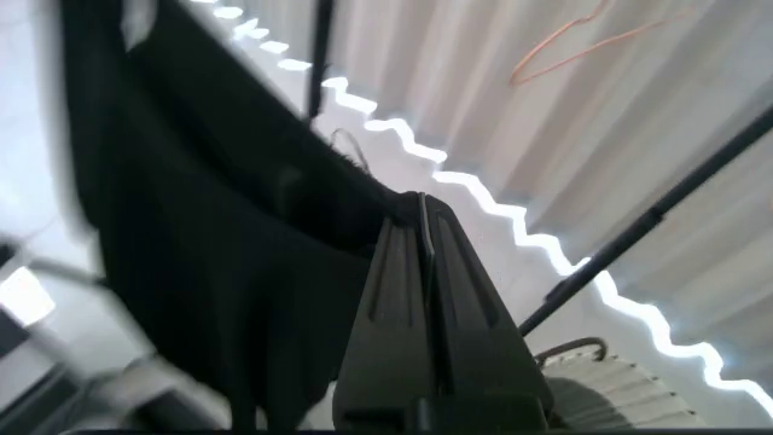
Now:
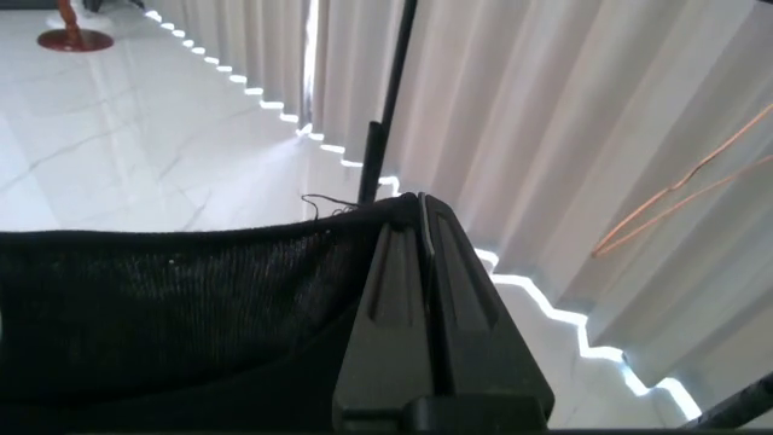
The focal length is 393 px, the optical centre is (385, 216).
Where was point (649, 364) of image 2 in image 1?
[575, 243]
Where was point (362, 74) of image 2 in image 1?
out of view
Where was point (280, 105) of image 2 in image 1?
[217, 3]
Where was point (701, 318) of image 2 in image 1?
[618, 199]
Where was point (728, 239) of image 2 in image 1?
[646, 125]
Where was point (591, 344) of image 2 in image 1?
[527, 232]
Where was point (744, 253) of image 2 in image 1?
[658, 136]
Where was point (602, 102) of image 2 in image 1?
out of view
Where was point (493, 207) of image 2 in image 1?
[441, 106]
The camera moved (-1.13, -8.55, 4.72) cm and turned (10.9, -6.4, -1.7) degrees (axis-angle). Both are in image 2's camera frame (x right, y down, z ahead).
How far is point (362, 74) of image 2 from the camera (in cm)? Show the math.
Match in image 1: out of view, so can't triangulate
Depth ≈ 158.4 cm
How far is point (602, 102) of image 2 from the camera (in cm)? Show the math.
Match in image 1: out of view, so can't triangulate
Depth ≈ 101.2 cm
